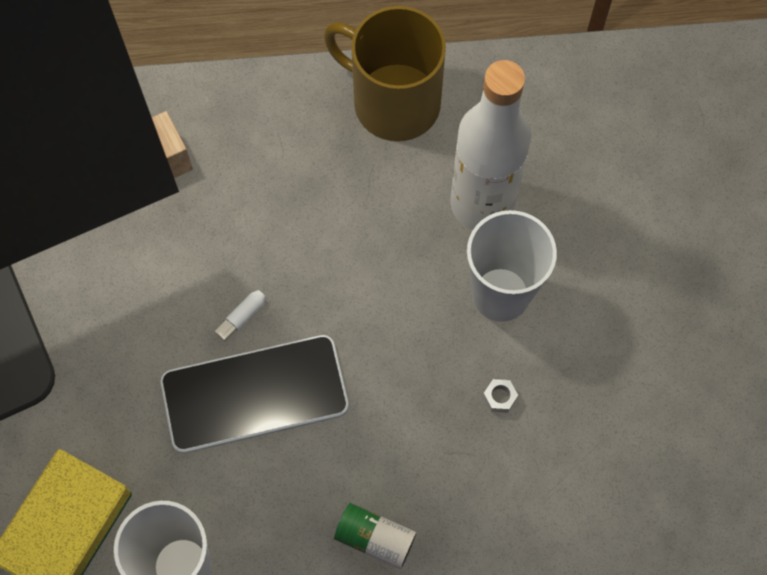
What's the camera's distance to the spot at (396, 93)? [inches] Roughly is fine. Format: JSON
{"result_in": 44}
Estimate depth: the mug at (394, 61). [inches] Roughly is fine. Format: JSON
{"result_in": 48}
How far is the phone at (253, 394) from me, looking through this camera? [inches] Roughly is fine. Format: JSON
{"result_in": 43}
